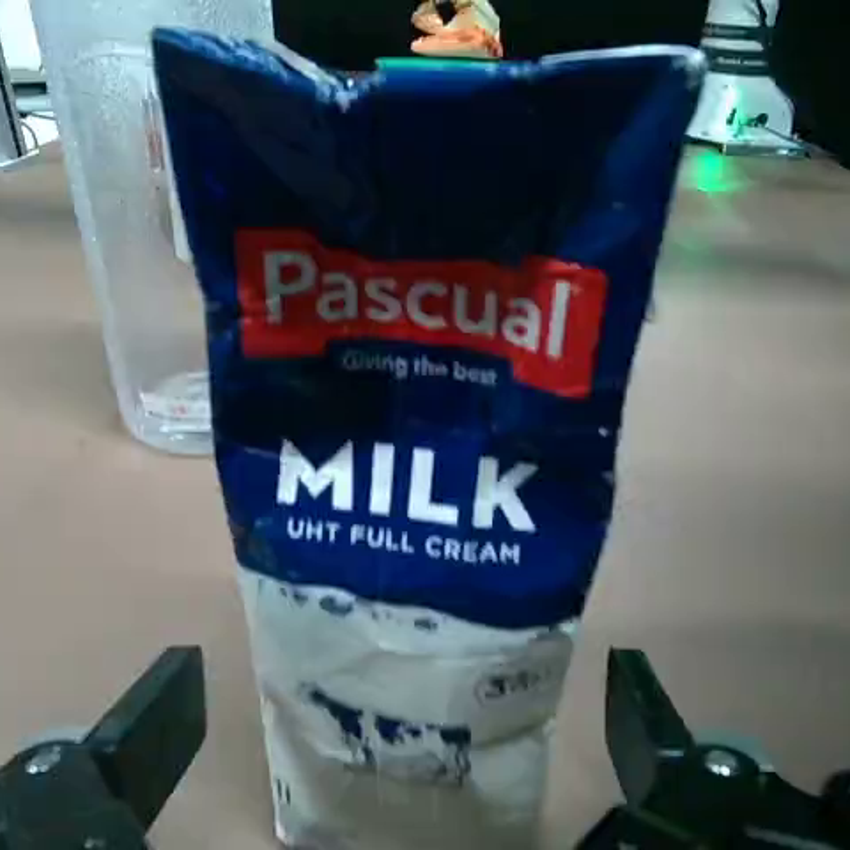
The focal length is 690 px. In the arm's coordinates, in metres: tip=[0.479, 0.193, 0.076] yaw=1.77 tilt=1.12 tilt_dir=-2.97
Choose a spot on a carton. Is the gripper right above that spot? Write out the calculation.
Carton: at (417, 445)
Going straight down, the gripper lands at: (405, 831)
Offset right in the picture ≈ 0.000 m
Offset up in the picture ≈ -0.009 m (as if seen from straight overhead; perspective puts the point's pixel above the landing spot)
Picture right, in the arm's axes = (cos(yaw), sin(yaw)) = (cos(1.77), sin(1.77)) = (-0.198, 0.980)
Picture up, in the arm's axes = (-sin(yaw), cos(yaw)) = (-0.980, -0.198)
Move = offset right × picture right + offset up × picture up = 0.000 × (-0.198, 0.980) + (-0.009) × (-0.980, -0.198) = (0.009, 0.002) m
Target = tip + move = (0.479, 0.193) + (0.009, 0.002) = (0.488, 0.195) m
Length of the move = √(0.009² + 0.002²) = 0.009 m
Lined up (within 0.02 m)? 0.009 < 0.02, so yes
